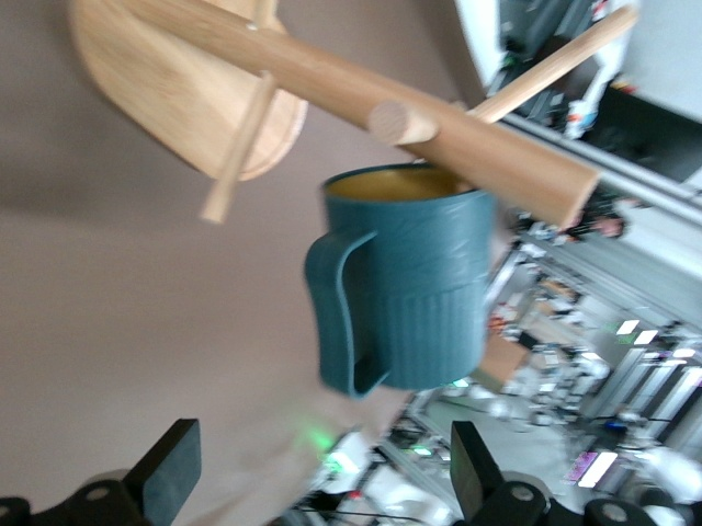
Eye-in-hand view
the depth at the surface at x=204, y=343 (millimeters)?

I'd estimate 518 millimeters.

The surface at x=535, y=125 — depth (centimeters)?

The camera is 79.7 centimeters from the surface at x=535, y=125.

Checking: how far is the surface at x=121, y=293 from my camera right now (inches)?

Estimated at 15.0 inches.

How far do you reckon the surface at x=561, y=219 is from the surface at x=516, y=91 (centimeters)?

approx 5.9 centimeters

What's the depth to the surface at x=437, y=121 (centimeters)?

The surface at x=437, y=121 sits about 16.1 centimeters away.

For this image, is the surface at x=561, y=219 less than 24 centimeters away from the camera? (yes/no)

Yes.

